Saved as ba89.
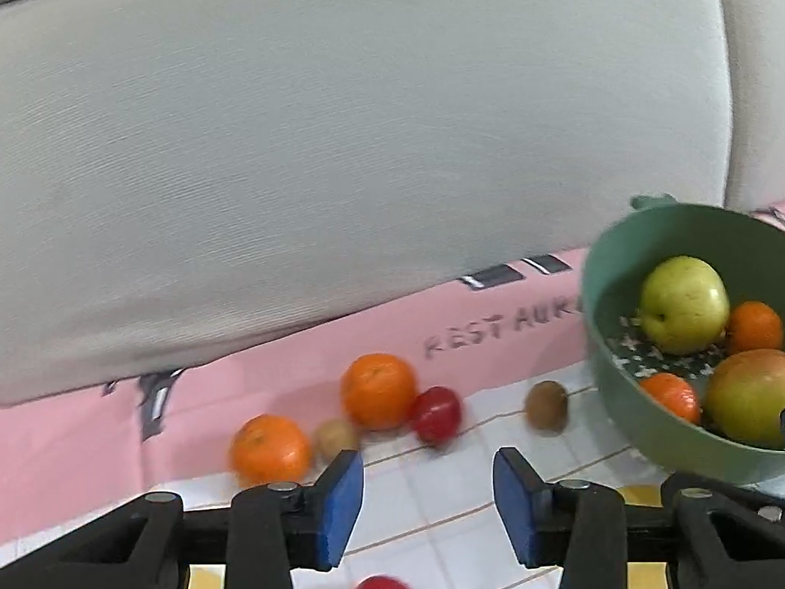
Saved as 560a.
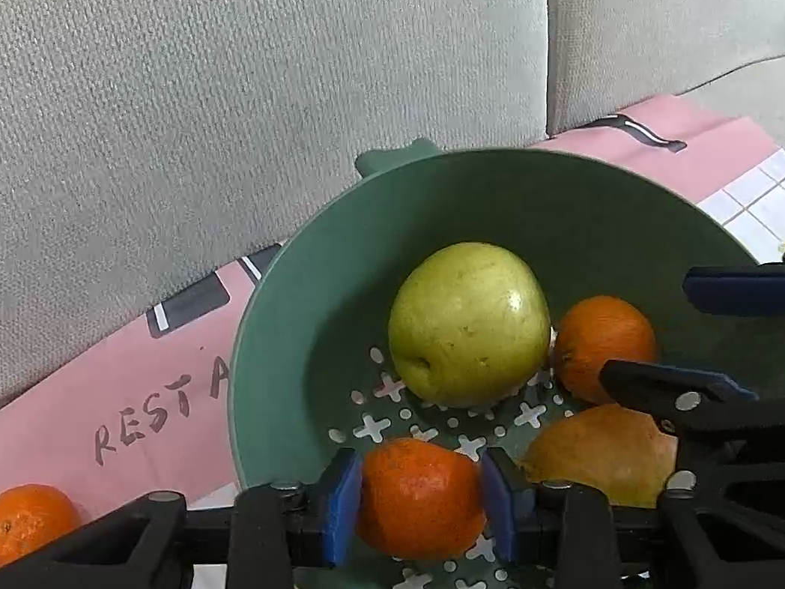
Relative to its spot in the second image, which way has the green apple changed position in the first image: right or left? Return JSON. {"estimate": "right"}
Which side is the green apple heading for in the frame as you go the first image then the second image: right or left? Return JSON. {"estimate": "left"}
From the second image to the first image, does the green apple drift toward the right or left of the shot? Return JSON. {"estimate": "right"}
